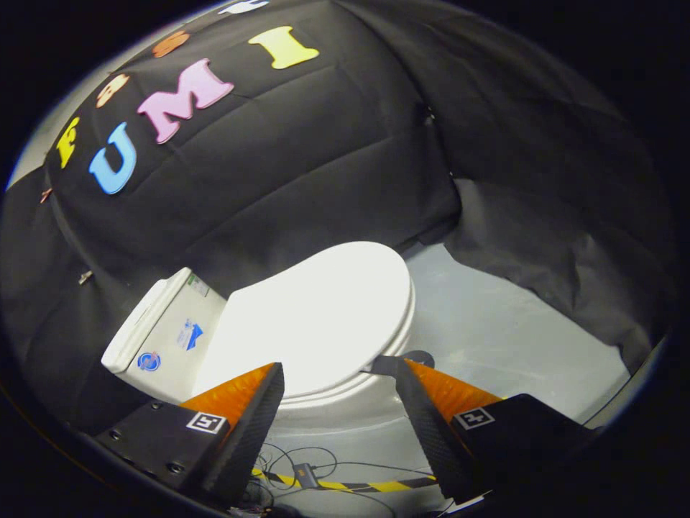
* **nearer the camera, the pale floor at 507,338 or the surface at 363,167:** The pale floor at 507,338.
